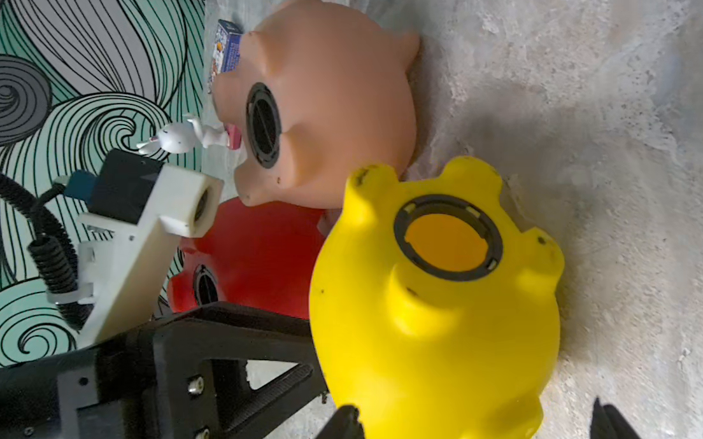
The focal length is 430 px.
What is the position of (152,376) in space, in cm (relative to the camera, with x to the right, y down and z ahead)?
(-7.9, 6.1, 21.6)

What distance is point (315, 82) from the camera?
22.6 centimetres

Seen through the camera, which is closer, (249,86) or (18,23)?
(249,86)

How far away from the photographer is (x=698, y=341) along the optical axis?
136 millimetres

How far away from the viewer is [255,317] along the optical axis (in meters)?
0.256

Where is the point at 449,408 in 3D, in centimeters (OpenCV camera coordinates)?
(3.4, 5.9, 14.4)

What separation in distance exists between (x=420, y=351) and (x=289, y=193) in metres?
0.132

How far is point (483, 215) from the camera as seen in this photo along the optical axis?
16.5 centimetres

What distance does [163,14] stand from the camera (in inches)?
32.87

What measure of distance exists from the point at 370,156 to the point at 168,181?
0.097m

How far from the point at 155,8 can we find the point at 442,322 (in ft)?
2.819

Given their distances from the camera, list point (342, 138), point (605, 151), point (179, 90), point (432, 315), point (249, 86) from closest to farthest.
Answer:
point (432, 315)
point (605, 151)
point (342, 138)
point (249, 86)
point (179, 90)

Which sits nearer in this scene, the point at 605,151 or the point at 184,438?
the point at 605,151

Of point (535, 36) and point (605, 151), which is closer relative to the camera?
point (605, 151)

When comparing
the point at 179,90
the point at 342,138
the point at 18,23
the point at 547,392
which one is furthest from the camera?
the point at 179,90

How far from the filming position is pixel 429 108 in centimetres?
27.1

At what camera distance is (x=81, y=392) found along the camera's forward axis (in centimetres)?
20.4

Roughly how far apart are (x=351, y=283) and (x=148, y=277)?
12.5 centimetres

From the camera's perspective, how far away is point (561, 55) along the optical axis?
18.5 cm

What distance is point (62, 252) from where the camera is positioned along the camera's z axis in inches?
9.48

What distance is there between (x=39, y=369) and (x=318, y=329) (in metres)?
0.137

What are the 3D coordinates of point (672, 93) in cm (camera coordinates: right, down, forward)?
(12.6, -4.6, 14.2)

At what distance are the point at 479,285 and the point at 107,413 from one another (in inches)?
5.99
